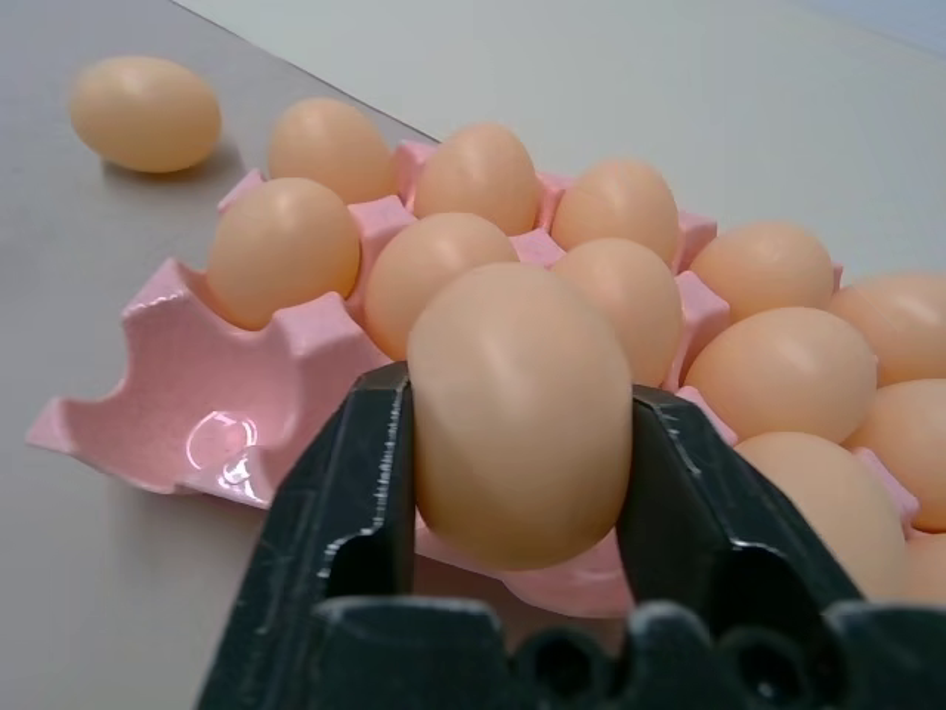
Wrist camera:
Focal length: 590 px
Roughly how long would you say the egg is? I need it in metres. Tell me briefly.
The object referred to as the egg is roughly 0.046 metres long.
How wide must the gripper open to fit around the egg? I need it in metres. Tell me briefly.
The span of the egg from edge to edge is 0.030 metres.
